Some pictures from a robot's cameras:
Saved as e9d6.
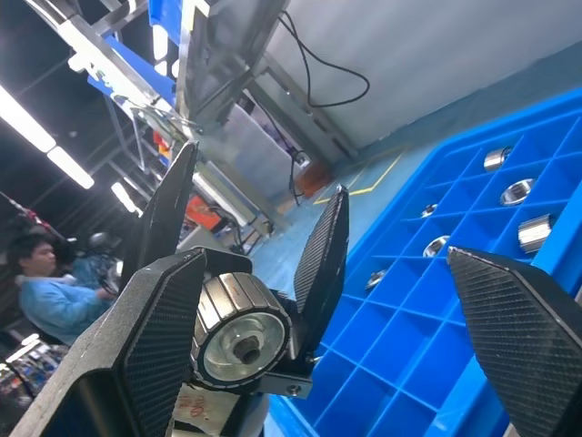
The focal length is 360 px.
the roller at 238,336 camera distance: 12.9 centimetres.
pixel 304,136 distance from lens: 105.3 centimetres.
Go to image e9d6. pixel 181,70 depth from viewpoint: 72.6 centimetres.
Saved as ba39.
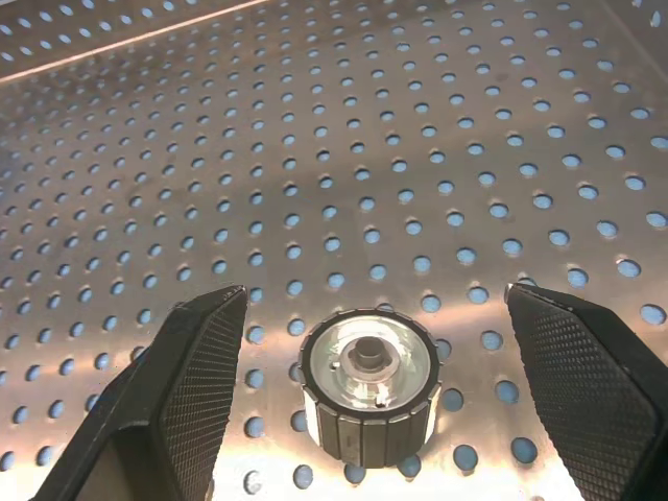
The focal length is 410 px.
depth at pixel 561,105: 21.5 centimetres.
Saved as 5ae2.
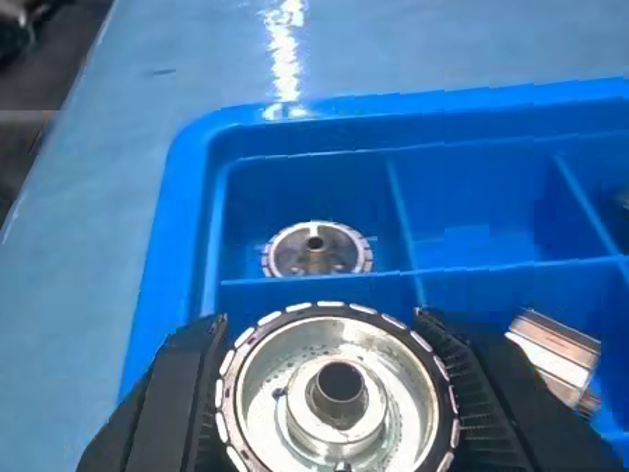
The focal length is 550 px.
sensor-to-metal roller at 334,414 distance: 7.6 centimetres.
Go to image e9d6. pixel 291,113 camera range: 102.1 centimetres.
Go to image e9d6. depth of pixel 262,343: 13.3 centimetres.
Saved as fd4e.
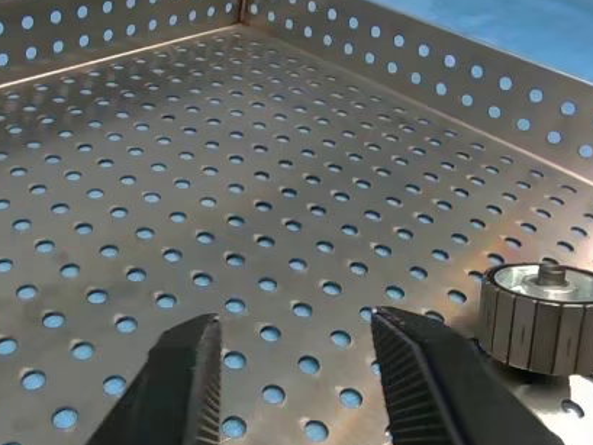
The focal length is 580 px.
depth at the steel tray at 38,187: 23.1 centimetres.
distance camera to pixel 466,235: 25.1 centimetres.
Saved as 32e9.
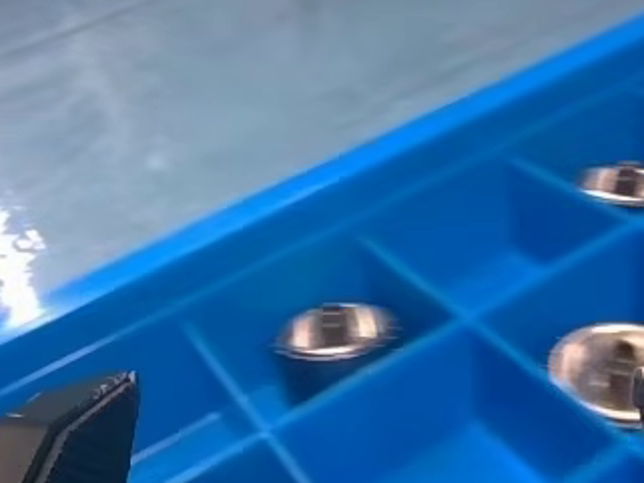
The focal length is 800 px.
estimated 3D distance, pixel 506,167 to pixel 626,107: 4.7 centimetres.
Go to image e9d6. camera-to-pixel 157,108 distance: 94.3 centimetres.
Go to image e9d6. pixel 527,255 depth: 25.5 centimetres.
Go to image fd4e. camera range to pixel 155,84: 31.3 centimetres.
